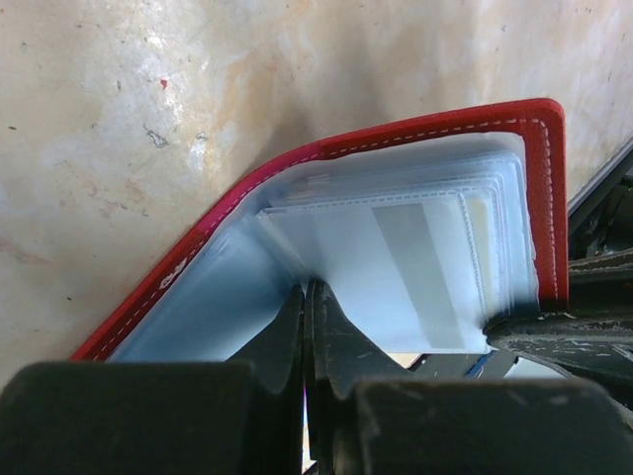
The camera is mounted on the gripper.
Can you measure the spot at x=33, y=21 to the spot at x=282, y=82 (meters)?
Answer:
About 0.060 meters.
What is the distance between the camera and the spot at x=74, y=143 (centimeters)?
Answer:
About 9.1 centimeters.
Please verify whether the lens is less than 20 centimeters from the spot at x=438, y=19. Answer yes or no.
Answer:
Yes.
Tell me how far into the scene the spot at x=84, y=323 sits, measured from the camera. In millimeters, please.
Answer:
About 107 millimeters.
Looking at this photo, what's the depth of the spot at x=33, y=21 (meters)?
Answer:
About 0.079 meters.
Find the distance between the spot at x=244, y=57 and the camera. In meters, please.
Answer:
About 0.110 meters.
